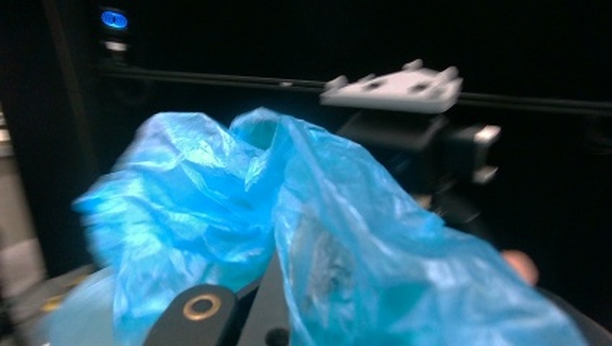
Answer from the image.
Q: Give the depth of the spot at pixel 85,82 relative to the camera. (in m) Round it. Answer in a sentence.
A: Measured from the camera, the spot at pixel 85,82 is 1.3m away.
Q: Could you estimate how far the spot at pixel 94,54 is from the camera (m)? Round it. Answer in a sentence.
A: Measured from the camera, the spot at pixel 94,54 is 1.3m away.
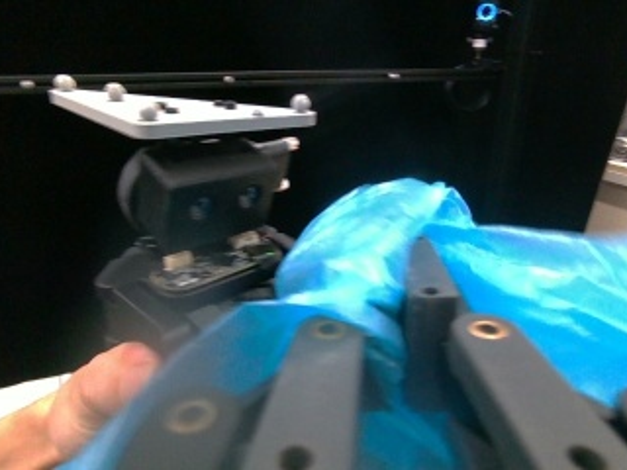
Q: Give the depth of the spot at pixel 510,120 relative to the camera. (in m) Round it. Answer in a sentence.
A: Measured from the camera, the spot at pixel 510,120 is 1.5m away.
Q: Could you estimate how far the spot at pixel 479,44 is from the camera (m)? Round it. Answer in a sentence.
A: Measured from the camera, the spot at pixel 479,44 is 1.5m away.
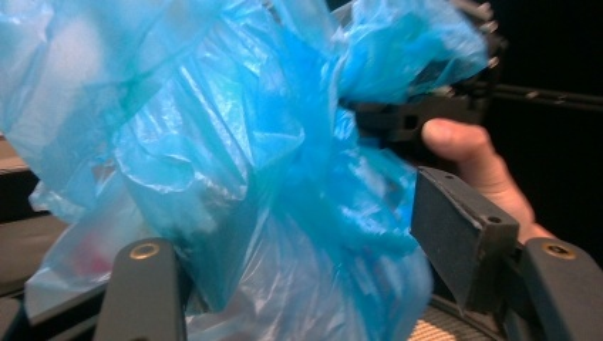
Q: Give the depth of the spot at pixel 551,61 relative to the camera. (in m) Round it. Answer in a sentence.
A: Measured from the camera, the spot at pixel 551,61 is 0.9m away.
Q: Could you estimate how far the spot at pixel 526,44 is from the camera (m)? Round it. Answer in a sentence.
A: Measured from the camera, the spot at pixel 526,44 is 0.9m away.
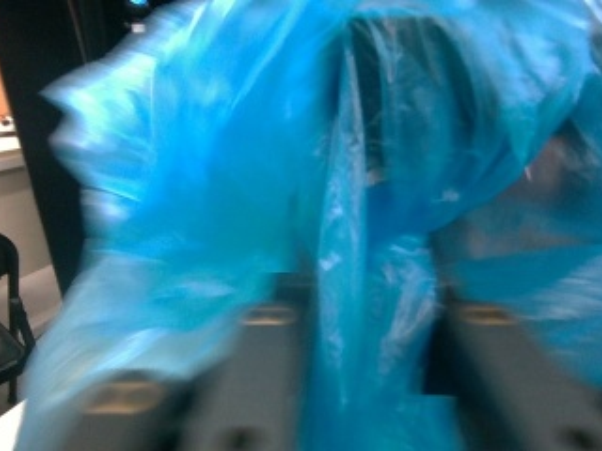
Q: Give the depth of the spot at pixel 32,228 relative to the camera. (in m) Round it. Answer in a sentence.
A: Measured from the camera, the spot at pixel 32,228 is 1.6m away.
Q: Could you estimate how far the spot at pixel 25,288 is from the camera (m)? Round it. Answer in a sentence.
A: Measured from the camera, the spot at pixel 25,288 is 1.6m away.
